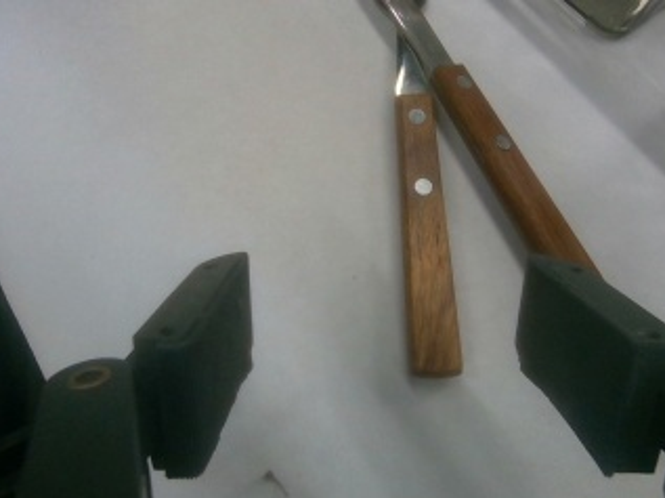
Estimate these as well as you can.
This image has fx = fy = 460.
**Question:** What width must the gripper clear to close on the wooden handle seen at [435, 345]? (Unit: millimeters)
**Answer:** 14 mm

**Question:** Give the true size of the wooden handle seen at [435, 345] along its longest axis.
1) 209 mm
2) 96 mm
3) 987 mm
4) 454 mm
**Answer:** 2) 96 mm

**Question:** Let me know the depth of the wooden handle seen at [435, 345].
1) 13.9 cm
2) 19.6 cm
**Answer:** 1) 13.9 cm

